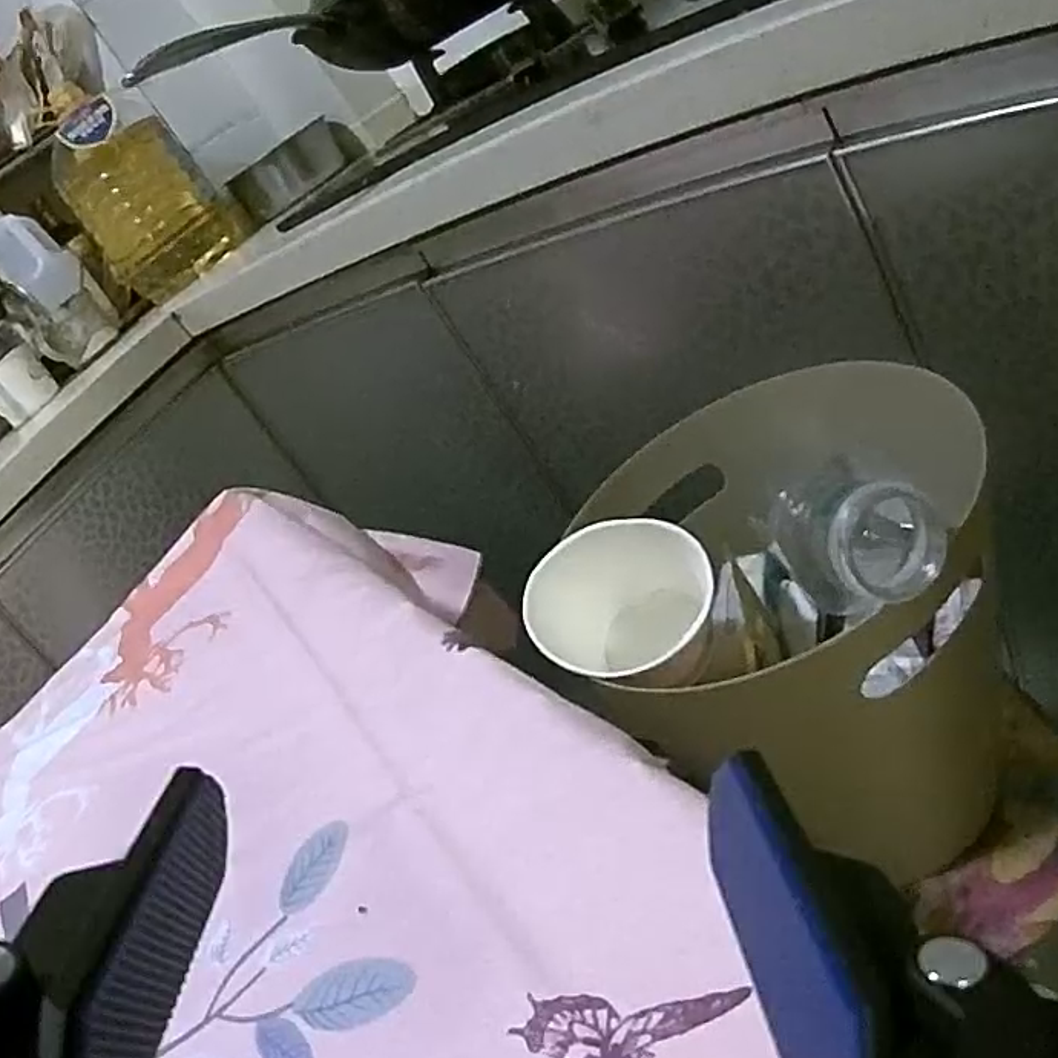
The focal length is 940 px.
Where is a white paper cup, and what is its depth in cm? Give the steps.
Location: (617, 603)
Endpoints: (523, 602), (718, 602)
Apparent size = 718 - 523 = 195 px
Real size ≈ 7.9 cm
Depth = focal length · real size / apparent size = 940 · 7.9 / 195 = 38.1 cm
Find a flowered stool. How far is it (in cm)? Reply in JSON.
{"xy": [1041, 879], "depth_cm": 37.6}
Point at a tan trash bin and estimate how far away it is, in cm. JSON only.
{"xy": [828, 756], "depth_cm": 33.9}
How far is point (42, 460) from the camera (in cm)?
90.0
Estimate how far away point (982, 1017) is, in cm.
6.7
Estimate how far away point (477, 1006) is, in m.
0.251
